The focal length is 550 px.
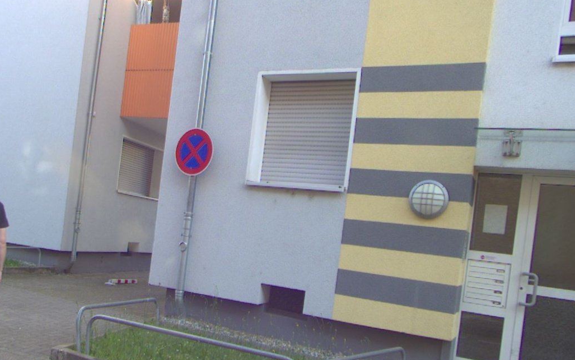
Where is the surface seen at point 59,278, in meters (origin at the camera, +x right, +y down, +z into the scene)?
(-4.74, 1.94, 10.85)

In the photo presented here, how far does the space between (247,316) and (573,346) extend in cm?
348

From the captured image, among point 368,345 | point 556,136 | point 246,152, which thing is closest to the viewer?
point 556,136

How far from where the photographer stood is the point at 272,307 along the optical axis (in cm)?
694

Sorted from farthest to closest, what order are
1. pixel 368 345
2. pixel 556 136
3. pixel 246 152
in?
pixel 246 152 > pixel 368 345 > pixel 556 136

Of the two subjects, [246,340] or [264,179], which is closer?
[246,340]

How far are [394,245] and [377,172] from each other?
0.80 m

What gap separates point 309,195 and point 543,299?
2627mm

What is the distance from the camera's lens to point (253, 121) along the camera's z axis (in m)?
7.05

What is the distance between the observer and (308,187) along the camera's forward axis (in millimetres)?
7001

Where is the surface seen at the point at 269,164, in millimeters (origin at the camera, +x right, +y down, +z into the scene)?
(-242, -186, 7225)

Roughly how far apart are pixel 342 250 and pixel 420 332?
3.88 feet

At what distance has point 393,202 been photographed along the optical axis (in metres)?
6.35

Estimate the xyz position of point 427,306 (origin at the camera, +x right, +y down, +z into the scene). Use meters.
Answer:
(1.45, 1.29, 6.01)

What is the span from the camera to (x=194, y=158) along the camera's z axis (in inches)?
279

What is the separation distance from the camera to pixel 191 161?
709 centimetres

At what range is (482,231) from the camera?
21.0ft

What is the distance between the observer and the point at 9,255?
173 inches

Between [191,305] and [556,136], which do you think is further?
[191,305]

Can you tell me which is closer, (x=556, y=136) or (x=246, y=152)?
(x=556, y=136)

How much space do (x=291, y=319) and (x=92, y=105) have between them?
7.33m

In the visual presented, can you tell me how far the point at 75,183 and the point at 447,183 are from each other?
8186mm

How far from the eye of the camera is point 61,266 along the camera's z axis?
1145cm
